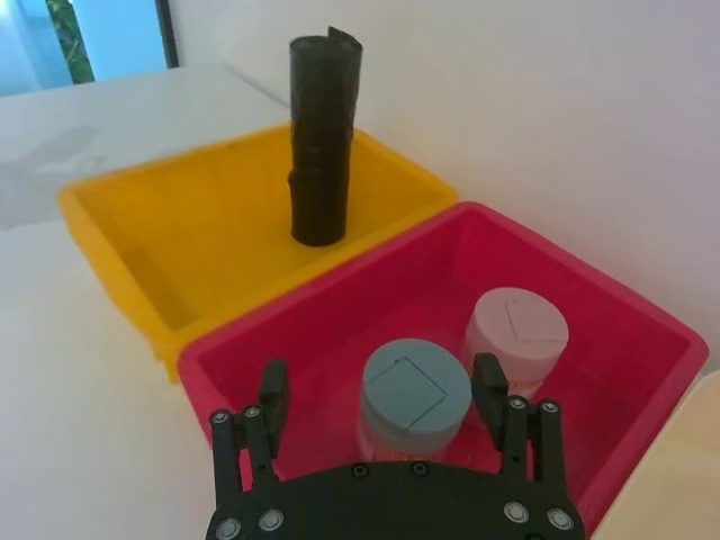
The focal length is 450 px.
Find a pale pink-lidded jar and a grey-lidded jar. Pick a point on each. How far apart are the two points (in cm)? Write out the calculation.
Pale pink-lidded jar: pixel (516, 333), depth: about 22.8 cm
Grey-lidded jar: pixel (415, 396), depth: about 19.5 cm
Difference across the image: about 6.1 cm
Depth difference = 22.8 - 19.5 = 3.3 cm
Distance = sqrt(difference across the image^2 + depth difference^2) = sqrt(6.1^2 + 3.3^2) = 6.9 cm
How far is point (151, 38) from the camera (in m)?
1.362
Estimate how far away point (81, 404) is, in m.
0.268
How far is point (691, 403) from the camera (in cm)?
23.1
